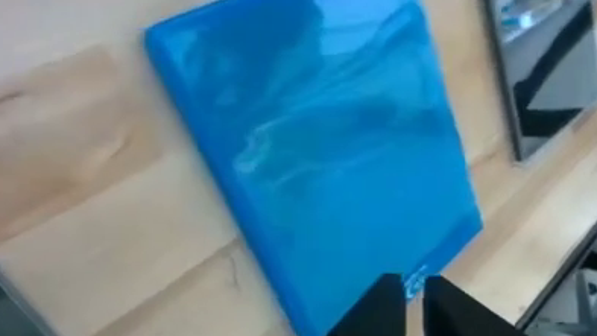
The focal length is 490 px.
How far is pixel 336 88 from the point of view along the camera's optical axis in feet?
0.76

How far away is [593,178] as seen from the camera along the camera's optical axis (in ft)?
1.29

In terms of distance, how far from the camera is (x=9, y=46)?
0.17 m

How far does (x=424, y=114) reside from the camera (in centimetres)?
26.5

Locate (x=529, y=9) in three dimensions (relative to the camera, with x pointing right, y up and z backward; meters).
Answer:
(0.155, 0.107, -0.320)

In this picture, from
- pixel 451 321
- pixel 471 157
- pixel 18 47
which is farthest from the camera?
pixel 471 157

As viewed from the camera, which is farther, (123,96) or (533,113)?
(533,113)

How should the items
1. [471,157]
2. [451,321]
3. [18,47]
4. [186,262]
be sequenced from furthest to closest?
[471,157] → [186,262] → [18,47] → [451,321]

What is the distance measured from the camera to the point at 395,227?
0.845ft

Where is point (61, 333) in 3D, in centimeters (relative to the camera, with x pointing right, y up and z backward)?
(-8.0, -5.7, -17.6)

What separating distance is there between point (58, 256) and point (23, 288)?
14 millimetres

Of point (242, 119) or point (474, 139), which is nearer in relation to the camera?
point (242, 119)

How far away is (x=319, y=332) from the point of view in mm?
231

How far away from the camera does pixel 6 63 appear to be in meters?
0.17

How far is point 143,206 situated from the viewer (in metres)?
0.19

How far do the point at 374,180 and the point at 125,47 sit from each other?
0.12 meters

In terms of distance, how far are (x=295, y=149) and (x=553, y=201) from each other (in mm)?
247

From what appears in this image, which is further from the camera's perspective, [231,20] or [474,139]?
[474,139]

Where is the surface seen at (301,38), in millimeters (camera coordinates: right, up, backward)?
(2, 55, -219)

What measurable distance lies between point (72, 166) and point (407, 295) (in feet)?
0.43

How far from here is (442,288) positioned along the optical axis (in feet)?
0.30

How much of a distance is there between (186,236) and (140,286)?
25mm

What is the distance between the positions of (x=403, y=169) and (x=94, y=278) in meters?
0.15
